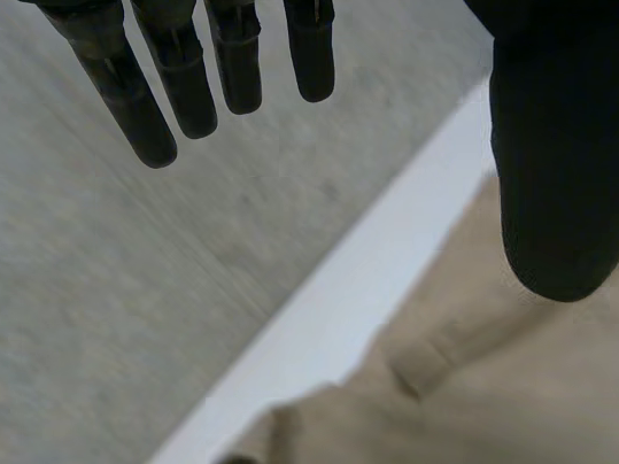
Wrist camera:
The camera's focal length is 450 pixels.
**Question:** I'd like the distance from the camera to pixel [487, 115]. Report lengths in cm. Digits only.
**Answer:** 70.3

**Question:** Please report the distance between the lens and pixel [449, 144]. Report lengths in cm. Digits only.
**Answer:** 71.9

**Question:** Find the real distance, not the image one, between pixel [45, 254] and pixel [55, 48]. Report lengths in cm. Digits only.
**Answer:** 25.1

**Question:** Distance from pixel [487, 115] to pixel [449, 144]? Report lengths in cm. Digits only.
**Answer:** 7.2

**Question:** Using depth, how far is pixel [278, 35] from pixel [397, 151]? Report lengths in cm. Digits only.
**Answer:** 27.3

**Question:** Work out how far pixel [397, 151] is from the camera's viewpoint. Report lengths in cm. Digits only.
**Answer:** 78.0

**Question:** closer to camera: pixel [45, 254] or pixel [278, 35]?
**Answer:** pixel [45, 254]

